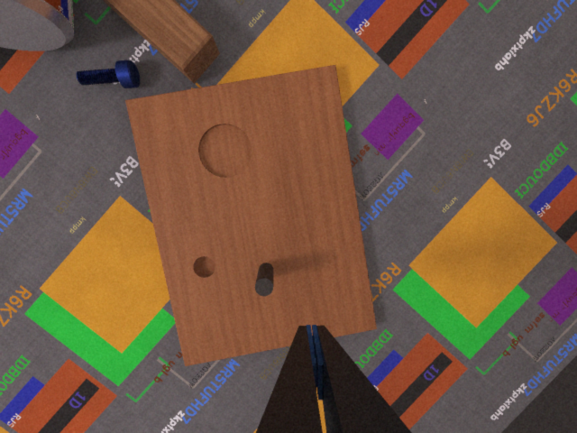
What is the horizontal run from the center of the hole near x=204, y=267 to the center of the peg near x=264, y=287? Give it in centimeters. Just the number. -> 4.0
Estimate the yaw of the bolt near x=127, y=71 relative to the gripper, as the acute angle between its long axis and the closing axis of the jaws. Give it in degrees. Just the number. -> 4
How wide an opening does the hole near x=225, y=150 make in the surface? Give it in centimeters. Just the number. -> 3.3
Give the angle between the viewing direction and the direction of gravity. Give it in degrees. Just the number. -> 6
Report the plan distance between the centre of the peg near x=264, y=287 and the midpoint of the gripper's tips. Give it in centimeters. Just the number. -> 2.5
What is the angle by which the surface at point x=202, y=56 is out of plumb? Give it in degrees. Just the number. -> 0
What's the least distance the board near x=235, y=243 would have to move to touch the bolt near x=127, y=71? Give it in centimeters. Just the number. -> 0.7
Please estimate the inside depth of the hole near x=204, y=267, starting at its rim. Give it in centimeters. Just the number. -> 0.6
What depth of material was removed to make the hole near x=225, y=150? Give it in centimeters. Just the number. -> 0.3
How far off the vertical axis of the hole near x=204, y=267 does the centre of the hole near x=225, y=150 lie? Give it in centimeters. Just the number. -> 7.5
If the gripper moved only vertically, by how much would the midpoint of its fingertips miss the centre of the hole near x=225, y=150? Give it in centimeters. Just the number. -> 10.0
